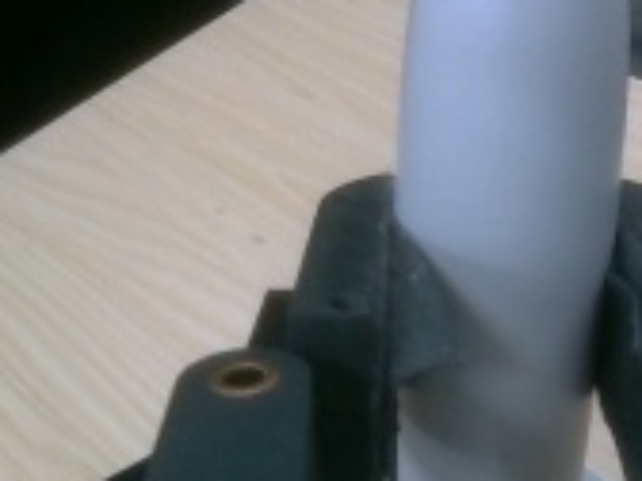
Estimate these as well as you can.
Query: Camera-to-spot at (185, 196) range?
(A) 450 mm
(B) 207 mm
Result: (A) 450 mm
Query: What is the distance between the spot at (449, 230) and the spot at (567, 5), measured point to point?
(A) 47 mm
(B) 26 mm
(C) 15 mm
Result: (B) 26 mm
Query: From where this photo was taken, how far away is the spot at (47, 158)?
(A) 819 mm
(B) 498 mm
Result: (B) 498 mm
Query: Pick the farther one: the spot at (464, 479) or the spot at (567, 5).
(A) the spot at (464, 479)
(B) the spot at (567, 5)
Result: (A) the spot at (464, 479)
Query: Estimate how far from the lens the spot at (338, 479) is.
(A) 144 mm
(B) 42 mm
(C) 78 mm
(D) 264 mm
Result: (C) 78 mm
